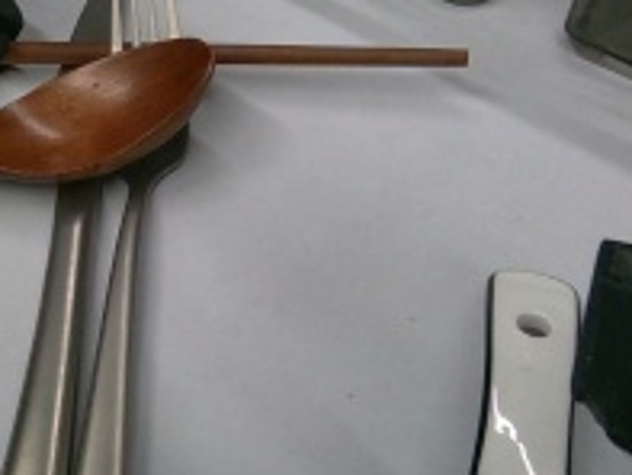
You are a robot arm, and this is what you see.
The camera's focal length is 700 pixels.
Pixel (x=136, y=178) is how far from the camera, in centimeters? Depth: 17.9 cm.
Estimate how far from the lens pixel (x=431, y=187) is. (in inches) Maybe 7.1 in.
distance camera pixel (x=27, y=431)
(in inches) I'd estimate 5.3 in.
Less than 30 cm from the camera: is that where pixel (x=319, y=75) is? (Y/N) Y
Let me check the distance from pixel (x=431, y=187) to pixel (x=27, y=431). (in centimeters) 11.0 cm
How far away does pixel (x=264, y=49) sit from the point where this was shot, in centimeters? Roughly 20.1 cm.
